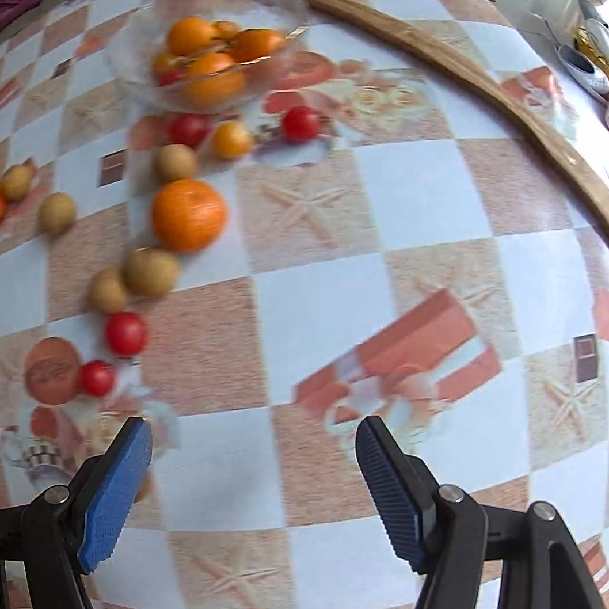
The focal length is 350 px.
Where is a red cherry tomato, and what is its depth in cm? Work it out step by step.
Position in the image: (125, 330)
Opposite edges: (126, 311), (126, 357)
Size in pixels = 357 - 311 = 46 px
Physical size ~ 2.2 cm
Depth = focal length * physical size / size in pixels = 350 * 2.2 / 46 = 16.7 cm
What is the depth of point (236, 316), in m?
0.17
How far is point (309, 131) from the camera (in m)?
0.16
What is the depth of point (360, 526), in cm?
14.8
